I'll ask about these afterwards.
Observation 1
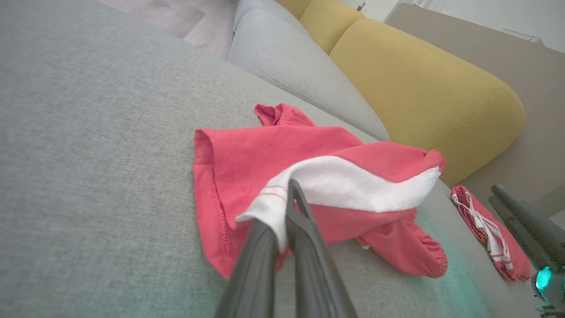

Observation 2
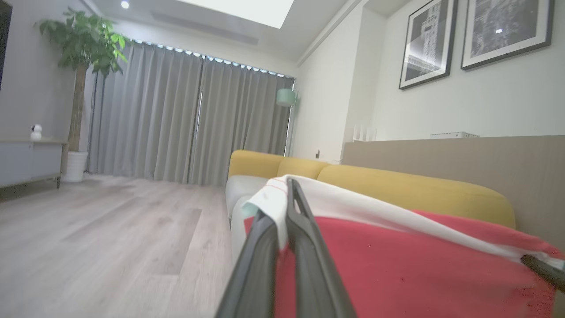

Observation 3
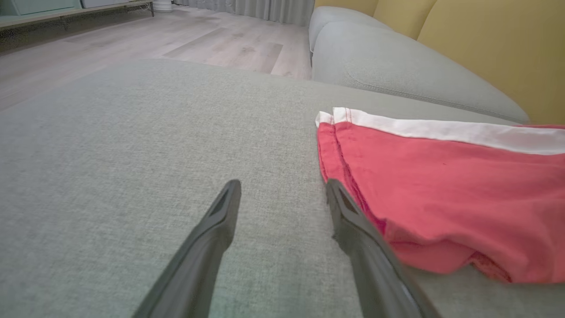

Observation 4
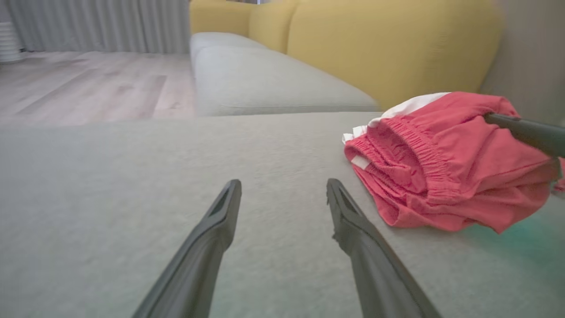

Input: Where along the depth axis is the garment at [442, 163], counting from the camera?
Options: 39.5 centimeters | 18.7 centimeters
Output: 18.7 centimeters
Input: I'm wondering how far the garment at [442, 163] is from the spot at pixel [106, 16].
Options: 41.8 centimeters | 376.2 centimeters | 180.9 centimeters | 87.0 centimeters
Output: 376.2 centimeters
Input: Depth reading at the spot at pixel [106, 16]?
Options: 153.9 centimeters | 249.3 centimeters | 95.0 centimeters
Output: 249.3 centimeters
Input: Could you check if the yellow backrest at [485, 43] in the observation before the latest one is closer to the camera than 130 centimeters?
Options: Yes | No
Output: Yes
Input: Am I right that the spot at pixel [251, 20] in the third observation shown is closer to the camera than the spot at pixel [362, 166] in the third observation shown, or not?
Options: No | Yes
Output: No
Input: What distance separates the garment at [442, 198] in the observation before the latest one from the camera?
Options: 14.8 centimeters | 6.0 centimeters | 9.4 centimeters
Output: 14.8 centimeters
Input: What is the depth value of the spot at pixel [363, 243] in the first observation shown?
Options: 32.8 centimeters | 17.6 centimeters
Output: 17.6 centimeters
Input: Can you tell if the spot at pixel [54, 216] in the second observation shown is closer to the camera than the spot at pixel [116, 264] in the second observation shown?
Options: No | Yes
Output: No
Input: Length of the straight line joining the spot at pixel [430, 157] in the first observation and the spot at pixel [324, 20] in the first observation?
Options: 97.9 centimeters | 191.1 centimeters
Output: 191.1 centimeters
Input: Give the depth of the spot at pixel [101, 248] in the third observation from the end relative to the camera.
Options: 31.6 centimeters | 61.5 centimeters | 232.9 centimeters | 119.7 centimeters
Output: 119.7 centimeters
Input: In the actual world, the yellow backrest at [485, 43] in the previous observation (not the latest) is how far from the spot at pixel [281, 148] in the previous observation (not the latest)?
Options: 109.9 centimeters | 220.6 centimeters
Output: 109.9 centimeters
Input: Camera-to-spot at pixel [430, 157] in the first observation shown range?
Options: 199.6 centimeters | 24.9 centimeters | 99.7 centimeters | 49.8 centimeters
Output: 24.9 centimeters
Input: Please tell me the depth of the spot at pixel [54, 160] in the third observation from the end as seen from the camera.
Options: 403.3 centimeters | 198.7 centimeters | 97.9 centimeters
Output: 198.7 centimeters
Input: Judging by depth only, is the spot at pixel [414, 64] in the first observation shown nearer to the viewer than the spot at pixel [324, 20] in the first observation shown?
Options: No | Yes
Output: Yes
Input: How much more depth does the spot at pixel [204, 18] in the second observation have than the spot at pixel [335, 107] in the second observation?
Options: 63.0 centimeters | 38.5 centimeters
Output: 63.0 centimeters
